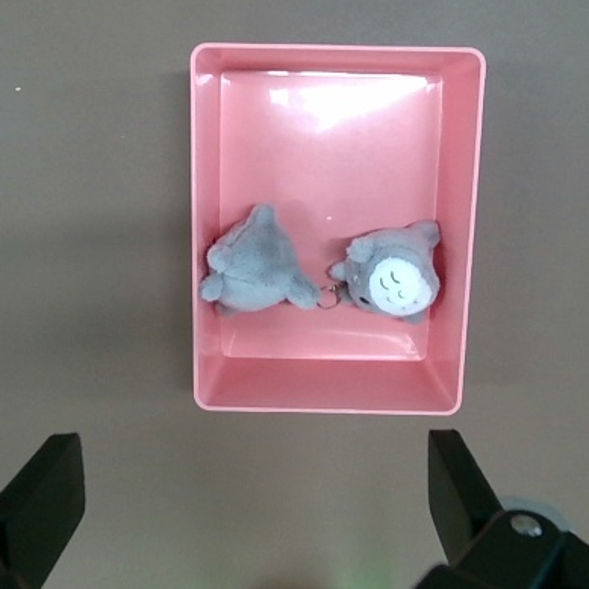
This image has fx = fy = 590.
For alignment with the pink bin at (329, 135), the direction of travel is right.
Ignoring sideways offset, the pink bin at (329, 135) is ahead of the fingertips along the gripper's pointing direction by 433 millimetres.
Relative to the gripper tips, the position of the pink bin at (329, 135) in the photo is higher.
